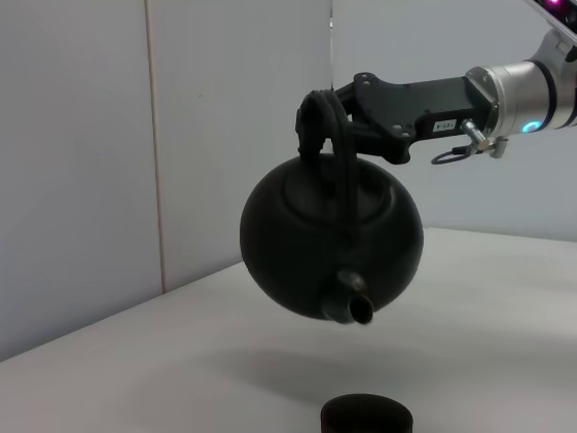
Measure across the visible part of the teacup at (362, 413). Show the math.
True span ~ 5.1 cm
Edge pixels: (321, 413), (409, 413)
Apparent span = 409 - 321 = 88 px
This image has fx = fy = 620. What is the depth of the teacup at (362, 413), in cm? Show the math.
Depth = focal length * true span / apparent span = 620 * 5.1 / 88 = 35.9 cm
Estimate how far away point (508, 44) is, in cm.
81.0
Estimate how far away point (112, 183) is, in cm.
61.2
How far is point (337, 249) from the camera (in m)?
0.38
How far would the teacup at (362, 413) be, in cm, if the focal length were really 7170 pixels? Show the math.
Depth = focal length * true span / apparent span = 7170 * 5.1 / 88 = 415.5 cm
